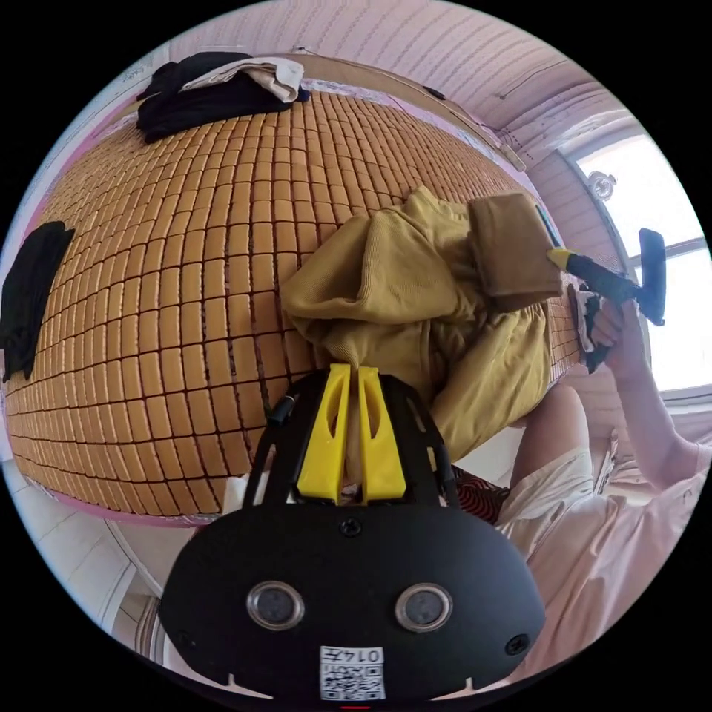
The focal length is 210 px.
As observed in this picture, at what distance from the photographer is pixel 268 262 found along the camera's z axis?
0.18 meters

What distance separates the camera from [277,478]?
0.200 feet

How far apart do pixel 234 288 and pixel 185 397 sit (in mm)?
111

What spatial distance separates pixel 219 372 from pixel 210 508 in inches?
5.46

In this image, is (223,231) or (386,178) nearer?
(223,231)

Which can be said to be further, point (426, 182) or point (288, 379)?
point (426, 182)

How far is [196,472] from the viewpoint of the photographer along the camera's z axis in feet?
0.47

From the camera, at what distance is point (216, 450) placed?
15.4 centimetres

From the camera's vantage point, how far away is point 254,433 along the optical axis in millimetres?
167

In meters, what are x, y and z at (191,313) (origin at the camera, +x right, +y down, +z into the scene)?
(-0.157, -0.047, 0.154)

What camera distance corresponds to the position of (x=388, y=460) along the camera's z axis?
2.75 inches

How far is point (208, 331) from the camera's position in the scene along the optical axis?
0.16m

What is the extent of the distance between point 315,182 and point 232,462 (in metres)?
0.33

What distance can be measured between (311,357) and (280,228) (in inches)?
5.75

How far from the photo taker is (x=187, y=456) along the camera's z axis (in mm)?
143

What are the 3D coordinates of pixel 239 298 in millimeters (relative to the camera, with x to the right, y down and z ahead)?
(-113, -61, 172)

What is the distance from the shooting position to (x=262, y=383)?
0.574 ft

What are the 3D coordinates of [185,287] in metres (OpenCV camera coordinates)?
(-0.169, -0.074, 0.152)

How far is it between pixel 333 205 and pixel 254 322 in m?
0.17
